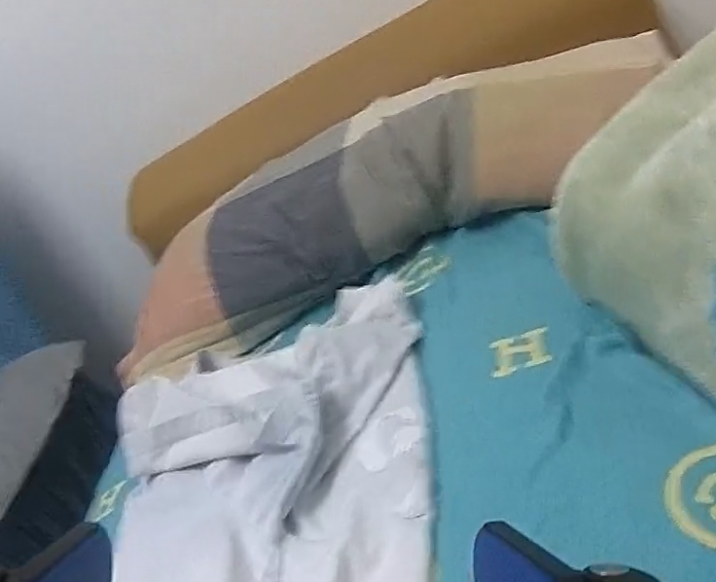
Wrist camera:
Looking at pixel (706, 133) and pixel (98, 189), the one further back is pixel (98, 189).
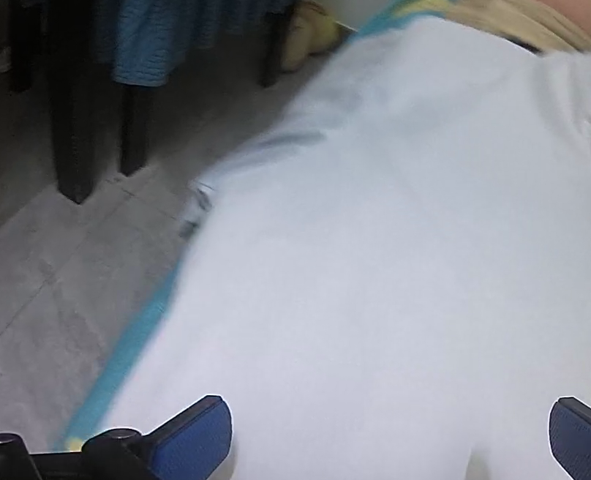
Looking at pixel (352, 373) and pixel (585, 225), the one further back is pixel (585, 225).
